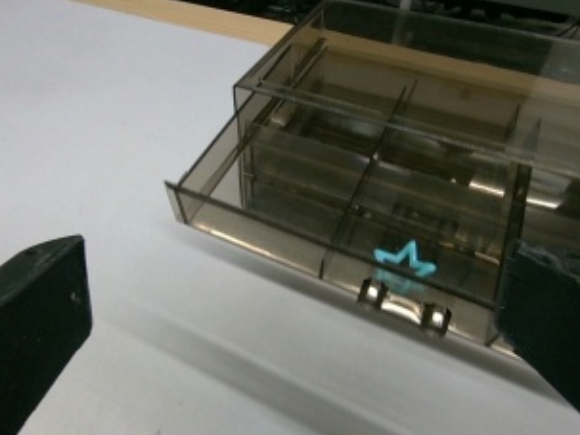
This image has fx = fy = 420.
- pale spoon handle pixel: Not in this picture
